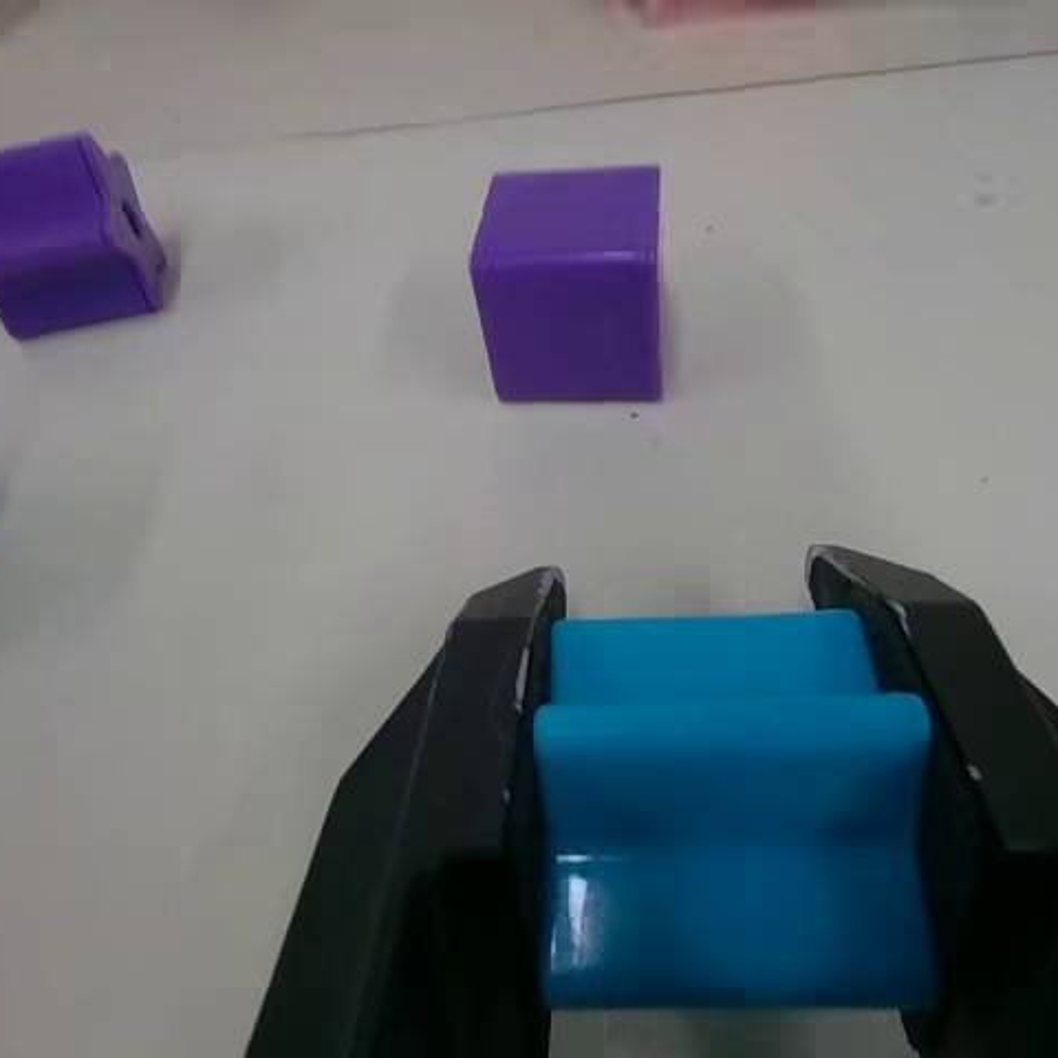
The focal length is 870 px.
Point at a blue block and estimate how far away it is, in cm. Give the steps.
Position in the image: (735, 827)
Opposite edges: (730, 619), (744, 1008)
Span in pixels = sqrt((744 - 730)^2 + (1008 - 619)^2) = 389 px
Real span ≈ 3.1 cm
Distance from the camera = focal length * real span / span in pixels = 870 * 3.1 / 389 = 6.9 cm
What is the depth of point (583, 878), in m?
0.068
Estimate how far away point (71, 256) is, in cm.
17.3
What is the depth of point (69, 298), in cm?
18.3
